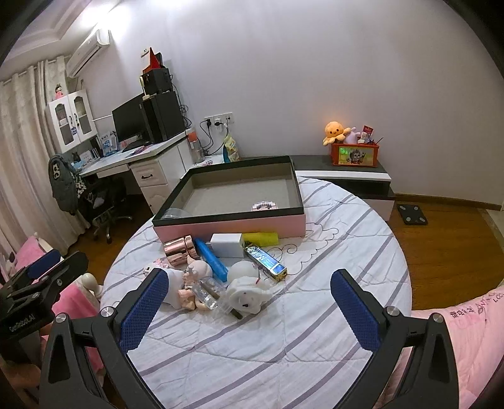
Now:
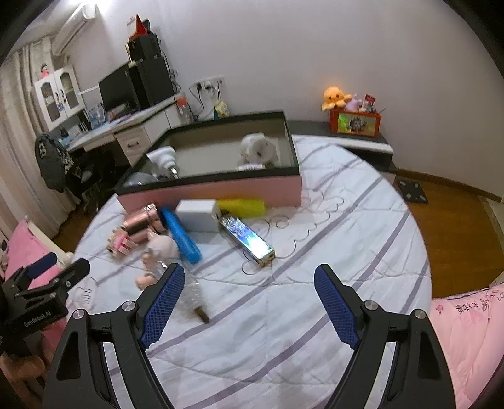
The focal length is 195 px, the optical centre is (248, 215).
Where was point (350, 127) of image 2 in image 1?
[350, 159]
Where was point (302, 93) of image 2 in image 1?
[304, 128]
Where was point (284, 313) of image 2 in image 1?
[295, 312]
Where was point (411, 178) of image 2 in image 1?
[411, 202]
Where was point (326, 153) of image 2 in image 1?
[326, 192]
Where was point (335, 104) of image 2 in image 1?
[336, 138]
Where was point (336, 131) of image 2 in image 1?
[337, 164]
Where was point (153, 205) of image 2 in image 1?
[189, 236]
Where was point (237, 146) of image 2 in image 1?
[252, 187]
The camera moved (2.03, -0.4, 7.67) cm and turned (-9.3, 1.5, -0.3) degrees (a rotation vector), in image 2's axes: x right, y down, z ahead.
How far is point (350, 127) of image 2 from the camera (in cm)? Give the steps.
In image 1: (350, 159)
Lens distortion: too large to triangulate
Estimated depth ≈ 98.8 cm
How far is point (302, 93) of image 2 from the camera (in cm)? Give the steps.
In image 1: (304, 128)
Lens distortion: too large to triangulate
Estimated depth ≈ 109.7 cm
